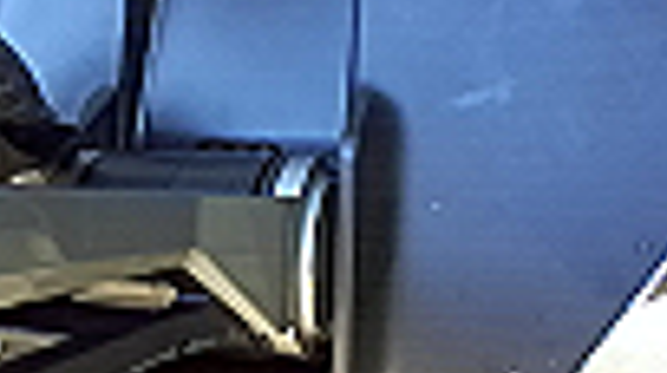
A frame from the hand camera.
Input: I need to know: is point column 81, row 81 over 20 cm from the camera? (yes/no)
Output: yes
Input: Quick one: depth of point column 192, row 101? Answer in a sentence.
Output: The depth is 45.7 cm.
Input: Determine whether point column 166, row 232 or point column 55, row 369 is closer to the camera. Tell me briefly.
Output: point column 55, row 369
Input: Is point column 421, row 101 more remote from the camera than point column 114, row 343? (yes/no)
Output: yes
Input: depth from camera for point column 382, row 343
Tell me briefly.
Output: Roughly 38.9 cm.
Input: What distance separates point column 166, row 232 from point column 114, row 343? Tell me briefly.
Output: Best guess: 4.6 cm.
